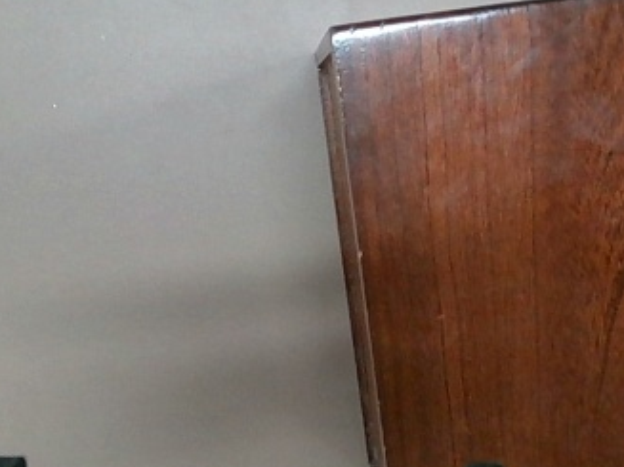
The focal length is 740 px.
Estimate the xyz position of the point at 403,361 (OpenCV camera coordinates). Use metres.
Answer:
(0.046, 0.065, 0.382)

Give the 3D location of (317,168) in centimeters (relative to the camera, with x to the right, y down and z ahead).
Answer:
(0.4, -5.1, 57.5)

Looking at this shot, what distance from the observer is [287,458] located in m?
0.614

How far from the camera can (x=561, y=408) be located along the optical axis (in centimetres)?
39.0

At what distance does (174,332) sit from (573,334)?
1.056 feet

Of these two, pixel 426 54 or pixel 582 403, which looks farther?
pixel 582 403

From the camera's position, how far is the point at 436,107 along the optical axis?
1.180 feet

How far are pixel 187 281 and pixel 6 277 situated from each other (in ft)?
0.470

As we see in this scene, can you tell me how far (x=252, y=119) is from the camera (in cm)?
56.6

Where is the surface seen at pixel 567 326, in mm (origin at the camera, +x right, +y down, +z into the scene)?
(130, 47, 382)

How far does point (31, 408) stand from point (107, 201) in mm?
183

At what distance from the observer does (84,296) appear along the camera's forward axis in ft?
1.917

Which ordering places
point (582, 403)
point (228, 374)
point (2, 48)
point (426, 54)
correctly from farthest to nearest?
point (228, 374) > point (2, 48) > point (582, 403) > point (426, 54)

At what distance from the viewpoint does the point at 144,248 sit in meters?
0.580

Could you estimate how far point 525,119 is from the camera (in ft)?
1.189

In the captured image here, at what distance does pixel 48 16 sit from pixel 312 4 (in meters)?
0.199

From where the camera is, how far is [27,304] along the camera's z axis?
58.4 cm

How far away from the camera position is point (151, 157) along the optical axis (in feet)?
1.862

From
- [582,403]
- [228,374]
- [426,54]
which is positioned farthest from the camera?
[228,374]

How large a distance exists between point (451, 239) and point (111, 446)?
1.224 ft

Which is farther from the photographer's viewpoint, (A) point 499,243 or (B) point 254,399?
(B) point 254,399

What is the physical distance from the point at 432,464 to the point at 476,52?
212 millimetres

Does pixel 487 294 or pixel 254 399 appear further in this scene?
pixel 254 399
